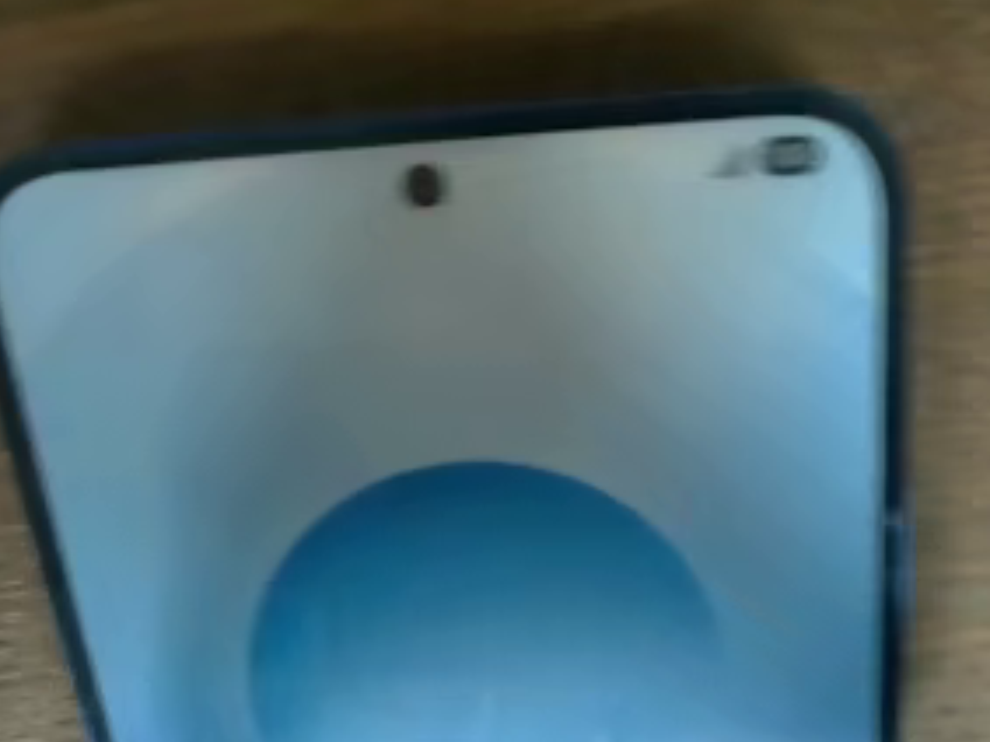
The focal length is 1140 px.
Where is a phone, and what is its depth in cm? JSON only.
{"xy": [446, 376], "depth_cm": 9.4}
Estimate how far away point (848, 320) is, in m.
0.09
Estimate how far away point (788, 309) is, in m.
0.09
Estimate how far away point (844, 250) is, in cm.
9.0
